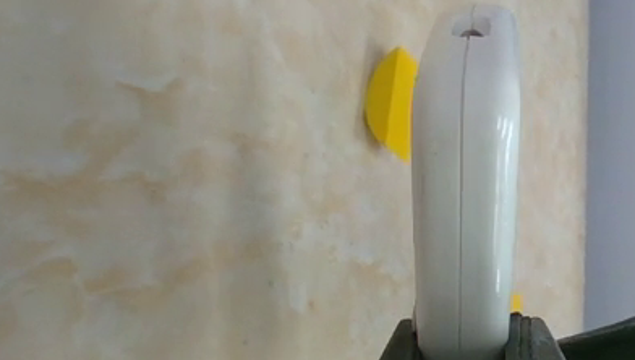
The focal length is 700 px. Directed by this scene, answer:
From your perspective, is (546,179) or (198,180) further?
(546,179)

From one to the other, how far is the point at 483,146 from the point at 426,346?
0.131 ft

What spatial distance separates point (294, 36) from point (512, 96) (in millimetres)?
208

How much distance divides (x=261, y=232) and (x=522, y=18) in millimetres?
386

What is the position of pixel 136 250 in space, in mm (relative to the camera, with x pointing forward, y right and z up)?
(229, -53, -22)

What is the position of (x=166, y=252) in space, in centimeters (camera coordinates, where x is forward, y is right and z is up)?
(23.8, -4.7, -2.4)

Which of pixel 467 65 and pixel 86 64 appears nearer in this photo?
pixel 467 65

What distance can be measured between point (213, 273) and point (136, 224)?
37 mm

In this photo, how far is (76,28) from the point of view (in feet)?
0.709

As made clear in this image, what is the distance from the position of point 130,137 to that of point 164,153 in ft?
0.046

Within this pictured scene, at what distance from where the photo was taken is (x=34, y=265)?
20.1 centimetres

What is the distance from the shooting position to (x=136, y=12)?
0.770 feet

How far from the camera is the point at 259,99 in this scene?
0.281m

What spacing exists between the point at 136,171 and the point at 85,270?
0.113 ft

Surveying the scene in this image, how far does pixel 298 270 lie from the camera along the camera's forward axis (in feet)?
0.975

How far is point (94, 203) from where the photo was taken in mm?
217

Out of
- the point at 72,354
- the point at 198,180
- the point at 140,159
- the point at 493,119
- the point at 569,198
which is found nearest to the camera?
the point at 493,119

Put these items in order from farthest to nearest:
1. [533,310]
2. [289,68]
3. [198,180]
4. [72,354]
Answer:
[533,310] → [289,68] → [198,180] → [72,354]

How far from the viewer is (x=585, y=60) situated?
0.787 m

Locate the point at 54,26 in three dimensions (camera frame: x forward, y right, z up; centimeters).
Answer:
(21.1, -6.8, 4.0)

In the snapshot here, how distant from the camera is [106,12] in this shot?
0.738 ft

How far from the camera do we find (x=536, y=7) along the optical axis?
616 mm

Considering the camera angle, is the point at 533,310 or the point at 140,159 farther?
the point at 533,310
